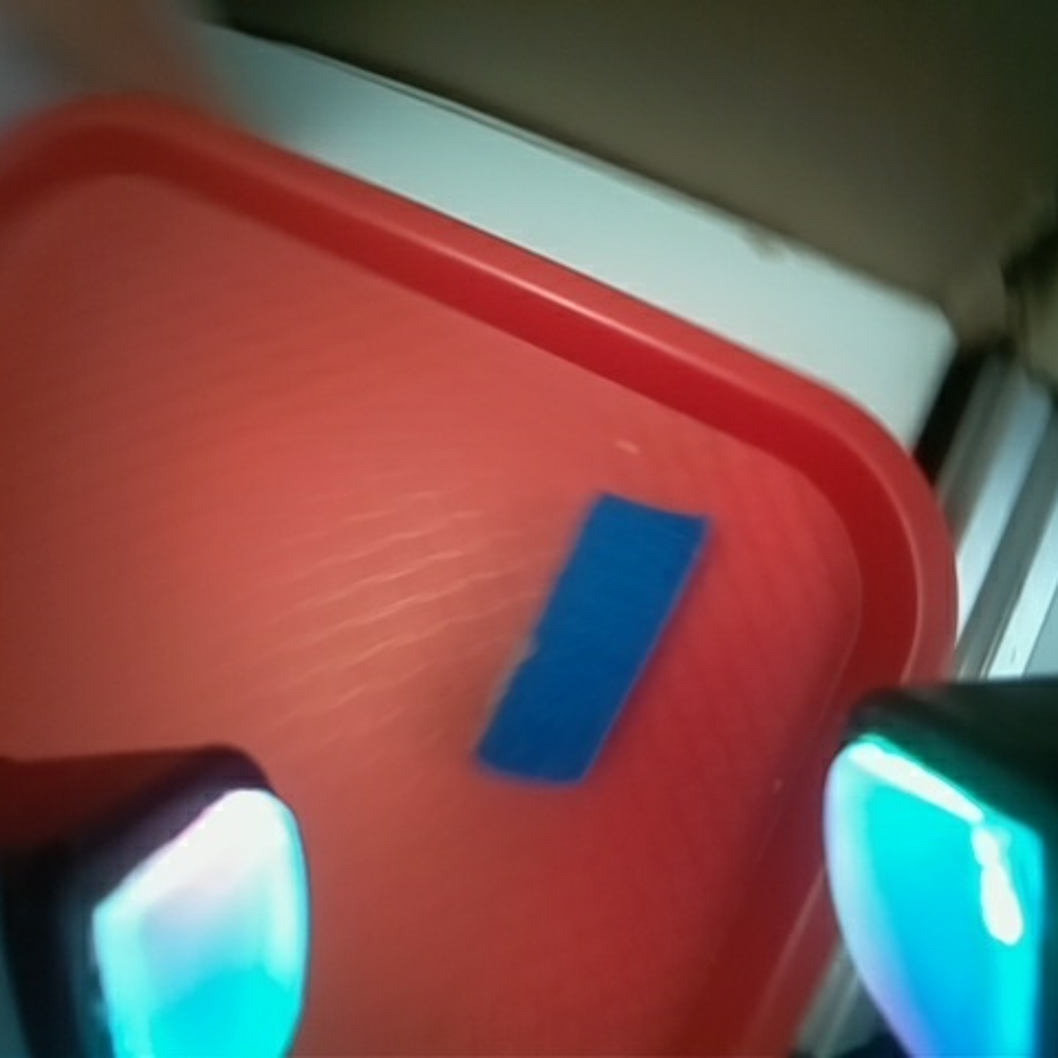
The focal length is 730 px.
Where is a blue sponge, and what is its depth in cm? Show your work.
Pixel: (591, 640)
Edges: (527, 778), (656, 510)
Apparent span = sqrt((656 - 527)**2 + (778 - 510)**2) = 297 px
True span ~ 7.0 cm
Distance from the camera = focal length * true span / apparent span = 730 * 7.0 / 297 = 17.2 cm
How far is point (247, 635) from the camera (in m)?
0.170
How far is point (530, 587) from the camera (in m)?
0.174
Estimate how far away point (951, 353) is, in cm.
18.5
